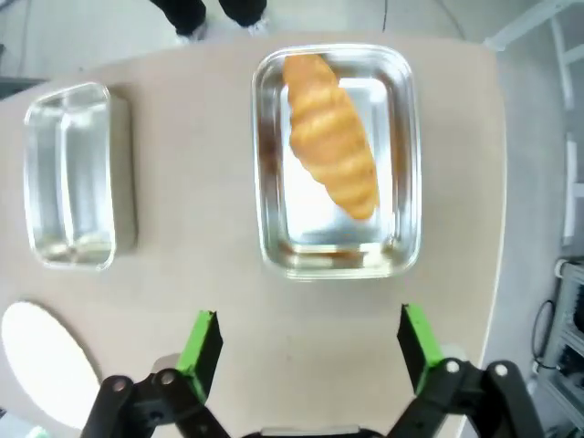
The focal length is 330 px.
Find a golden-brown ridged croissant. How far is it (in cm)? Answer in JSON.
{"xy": [329, 143], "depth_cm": 22.7}
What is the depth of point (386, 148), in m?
0.287
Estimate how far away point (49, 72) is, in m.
1.227
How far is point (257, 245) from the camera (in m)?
0.314
